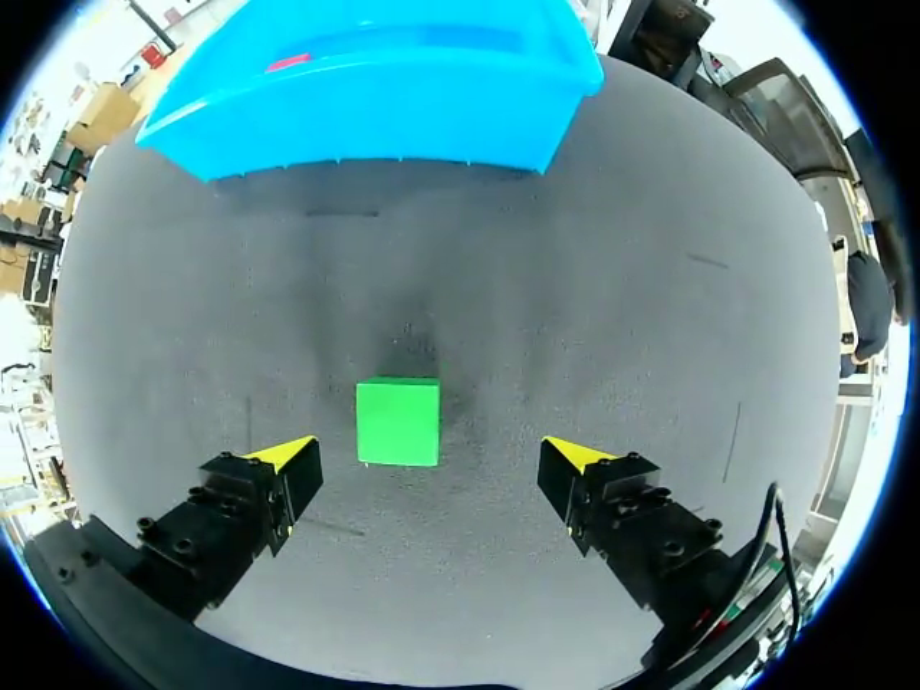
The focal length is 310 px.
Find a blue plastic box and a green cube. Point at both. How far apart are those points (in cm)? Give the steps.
Blue plastic box: at (232, 118), depth ≈ 8.4 cm
Green cube: at (397, 408), depth ≈ 9.9 cm
Gap in the image plane ≈ 14.5 cm
Depth gap = 9.9 - 8.4 = 1.5 cm
Distance = sqrt(gap in the image plane^2 + depth gap^2) = sqrt(14.5^2 + 1.5^2) = 14.6 cm
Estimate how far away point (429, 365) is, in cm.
12.7
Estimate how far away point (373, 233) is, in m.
0.131
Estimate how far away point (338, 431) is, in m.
0.127
